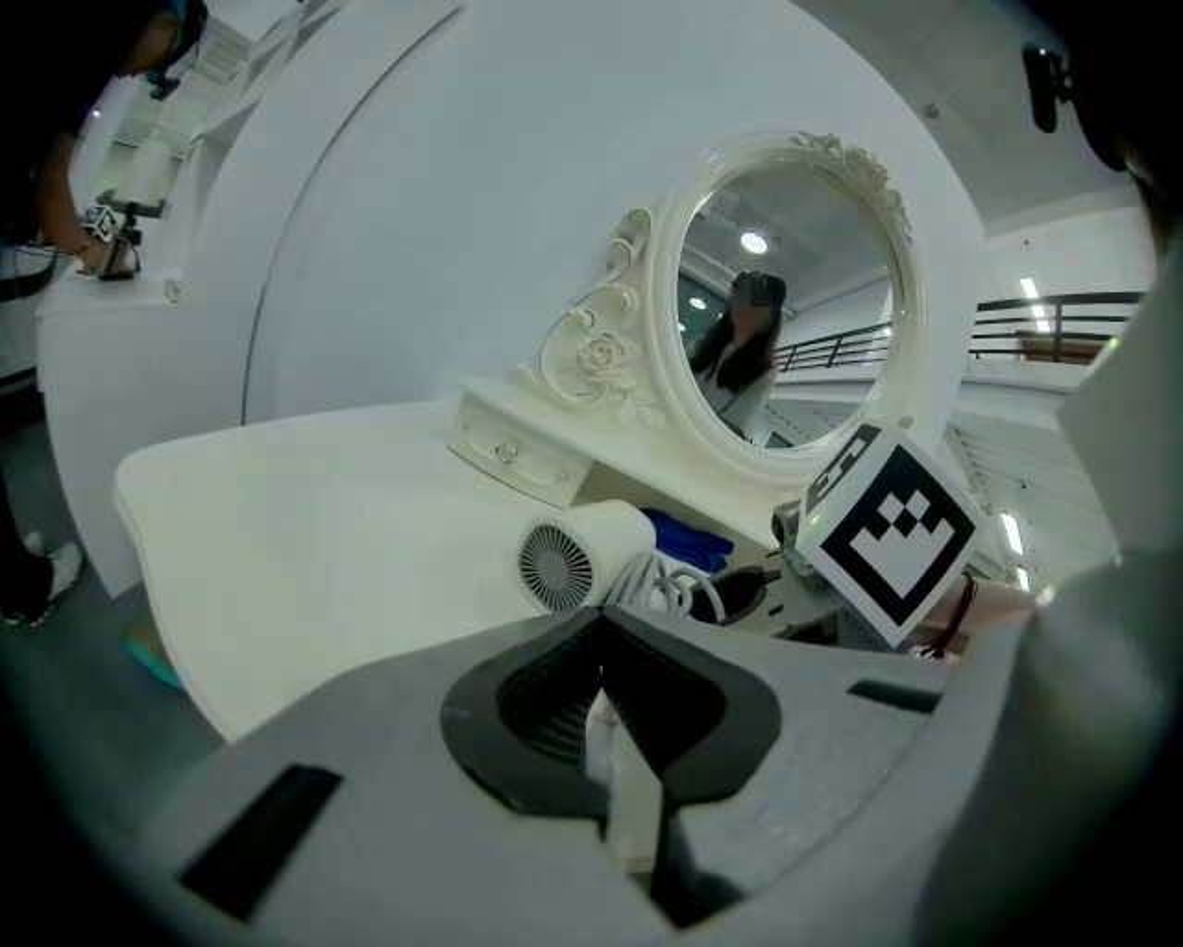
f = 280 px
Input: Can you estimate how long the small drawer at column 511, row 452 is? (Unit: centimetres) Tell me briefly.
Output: The length of the small drawer at column 511, row 452 is about 17 cm.
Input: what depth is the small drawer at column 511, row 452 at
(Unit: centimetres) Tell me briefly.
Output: In camera coordinates, the small drawer at column 511, row 452 has a depth of 30 cm.
